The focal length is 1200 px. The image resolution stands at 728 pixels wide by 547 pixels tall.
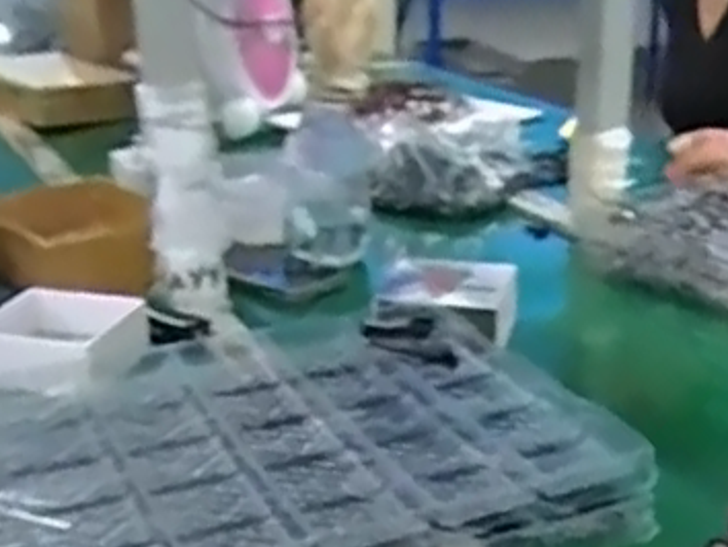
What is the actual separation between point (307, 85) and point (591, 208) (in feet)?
3.520

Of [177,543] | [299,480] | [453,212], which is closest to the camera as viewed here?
[177,543]

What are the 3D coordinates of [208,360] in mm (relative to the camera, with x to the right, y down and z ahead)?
(-120, 68, 930)

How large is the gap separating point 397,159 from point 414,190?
0.161ft

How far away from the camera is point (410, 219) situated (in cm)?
147.5

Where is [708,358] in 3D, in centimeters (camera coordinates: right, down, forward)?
(34.1, 8.5, 118.4)

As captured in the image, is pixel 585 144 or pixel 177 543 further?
pixel 585 144

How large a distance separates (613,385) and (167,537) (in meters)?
0.781

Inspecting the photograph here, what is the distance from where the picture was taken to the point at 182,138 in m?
1.057

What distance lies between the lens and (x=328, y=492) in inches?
28.13

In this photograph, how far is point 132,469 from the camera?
74.0cm

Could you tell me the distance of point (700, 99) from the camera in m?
1.639

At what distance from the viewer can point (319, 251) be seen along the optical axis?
50.22 inches

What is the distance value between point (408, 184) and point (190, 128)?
19.21 inches

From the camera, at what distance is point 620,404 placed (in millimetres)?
1346

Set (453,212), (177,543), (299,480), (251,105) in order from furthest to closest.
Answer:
(251,105) > (453,212) > (299,480) > (177,543)

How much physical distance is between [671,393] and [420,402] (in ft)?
1.731

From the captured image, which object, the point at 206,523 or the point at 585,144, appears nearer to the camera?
the point at 206,523

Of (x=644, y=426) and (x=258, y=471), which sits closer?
(x=258, y=471)

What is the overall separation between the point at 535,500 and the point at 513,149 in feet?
3.015

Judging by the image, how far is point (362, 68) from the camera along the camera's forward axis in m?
2.288

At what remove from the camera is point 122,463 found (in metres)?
0.751

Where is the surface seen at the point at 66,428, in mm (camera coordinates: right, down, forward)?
(-199, 104, 800)
